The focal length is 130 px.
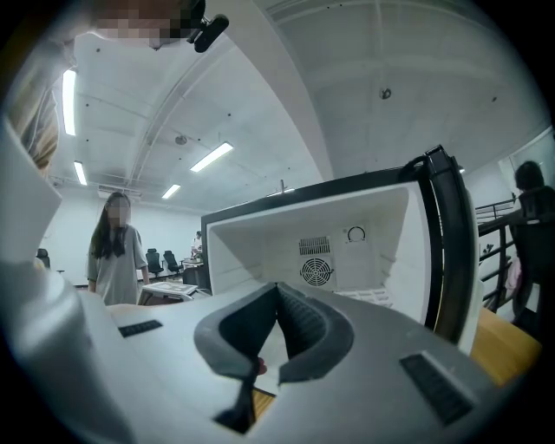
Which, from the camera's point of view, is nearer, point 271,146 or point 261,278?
point 261,278

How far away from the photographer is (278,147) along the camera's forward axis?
3.230 m

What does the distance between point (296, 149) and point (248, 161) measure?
1429 millimetres

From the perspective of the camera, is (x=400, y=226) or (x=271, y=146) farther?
(x=271, y=146)

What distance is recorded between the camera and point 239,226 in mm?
273

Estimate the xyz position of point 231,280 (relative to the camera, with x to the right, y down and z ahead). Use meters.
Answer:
(-0.113, 0.146, 0.290)

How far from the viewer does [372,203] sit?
0.588ft

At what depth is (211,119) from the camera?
2010 millimetres

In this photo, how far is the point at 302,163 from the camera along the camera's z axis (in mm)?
4089

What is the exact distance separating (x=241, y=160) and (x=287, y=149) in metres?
1.354

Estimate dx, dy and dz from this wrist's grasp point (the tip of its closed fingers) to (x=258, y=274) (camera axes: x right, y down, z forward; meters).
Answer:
(-0.053, 0.117, 0.283)

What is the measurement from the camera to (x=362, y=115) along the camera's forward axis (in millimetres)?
1980

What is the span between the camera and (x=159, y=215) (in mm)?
3943

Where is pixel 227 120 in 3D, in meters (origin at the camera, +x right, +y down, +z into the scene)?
(-1.005, -1.984, 2.160)

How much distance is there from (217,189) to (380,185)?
560.4 cm

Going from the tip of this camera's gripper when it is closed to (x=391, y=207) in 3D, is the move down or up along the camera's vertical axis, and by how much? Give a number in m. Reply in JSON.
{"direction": "up", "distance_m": 0.074}

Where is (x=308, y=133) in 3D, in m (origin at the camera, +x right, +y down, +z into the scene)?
(0.297, -0.853, 1.130)

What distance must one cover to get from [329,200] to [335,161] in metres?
4.101

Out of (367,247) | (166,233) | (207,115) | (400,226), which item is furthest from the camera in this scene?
(166,233)

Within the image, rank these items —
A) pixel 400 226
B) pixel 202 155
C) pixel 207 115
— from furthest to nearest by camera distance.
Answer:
pixel 202 155 > pixel 207 115 > pixel 400 226

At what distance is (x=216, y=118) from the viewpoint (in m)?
2.030

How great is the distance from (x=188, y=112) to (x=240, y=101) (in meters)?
0.979

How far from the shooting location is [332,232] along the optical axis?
0.341m

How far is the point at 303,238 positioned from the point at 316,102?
266.7cm

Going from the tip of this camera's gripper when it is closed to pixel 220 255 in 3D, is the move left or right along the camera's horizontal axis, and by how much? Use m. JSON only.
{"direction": "left", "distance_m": 0.123}

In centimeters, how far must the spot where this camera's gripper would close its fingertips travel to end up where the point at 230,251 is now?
22.8

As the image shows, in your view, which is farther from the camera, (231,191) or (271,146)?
(231,191)
